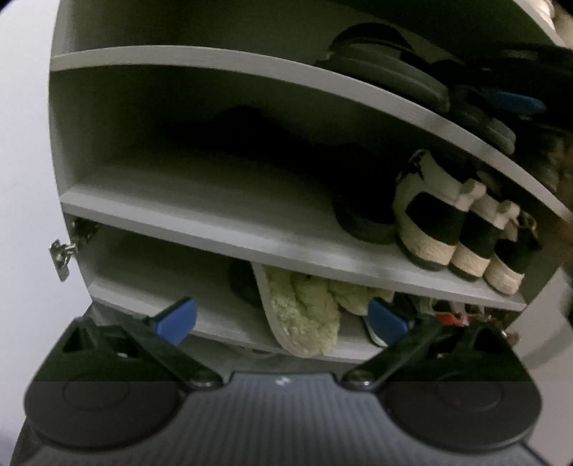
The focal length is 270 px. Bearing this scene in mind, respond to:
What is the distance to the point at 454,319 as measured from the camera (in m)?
0.35

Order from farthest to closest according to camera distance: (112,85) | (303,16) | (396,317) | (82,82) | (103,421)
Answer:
(303,16)
(112,85)
(82,82)
(396,317)
(103,421)

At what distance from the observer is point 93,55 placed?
5.65 inches

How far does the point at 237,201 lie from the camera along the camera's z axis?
0.33 meters

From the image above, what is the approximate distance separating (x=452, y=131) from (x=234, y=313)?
37.7 centimetres

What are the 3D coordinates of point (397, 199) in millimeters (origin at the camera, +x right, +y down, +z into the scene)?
(163, -55, 359)

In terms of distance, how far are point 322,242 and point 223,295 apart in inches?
8.19

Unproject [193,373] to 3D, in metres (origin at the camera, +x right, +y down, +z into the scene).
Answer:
(-0.024, 0.036, 0.061)

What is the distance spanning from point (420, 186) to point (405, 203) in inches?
1.28

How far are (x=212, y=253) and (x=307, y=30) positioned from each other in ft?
1.49

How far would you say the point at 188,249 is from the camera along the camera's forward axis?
485 millimetres

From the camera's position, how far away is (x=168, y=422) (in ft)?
0.14

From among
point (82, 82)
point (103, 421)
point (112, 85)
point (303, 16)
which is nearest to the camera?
point (103, 421)

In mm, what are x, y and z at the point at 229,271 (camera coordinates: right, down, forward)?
(-97, 59, 453)

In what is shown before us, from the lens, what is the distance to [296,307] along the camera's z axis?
1.104 feet

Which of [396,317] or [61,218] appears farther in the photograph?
[61,218]

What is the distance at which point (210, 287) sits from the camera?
0.43 meters

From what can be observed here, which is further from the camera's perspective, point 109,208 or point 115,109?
point 115,109

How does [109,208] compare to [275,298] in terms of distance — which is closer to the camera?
[109,208]

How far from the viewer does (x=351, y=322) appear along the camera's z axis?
17.86 inches

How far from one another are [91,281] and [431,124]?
0.50m

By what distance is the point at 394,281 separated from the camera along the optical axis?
0.932 feet

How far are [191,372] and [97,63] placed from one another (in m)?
0.25
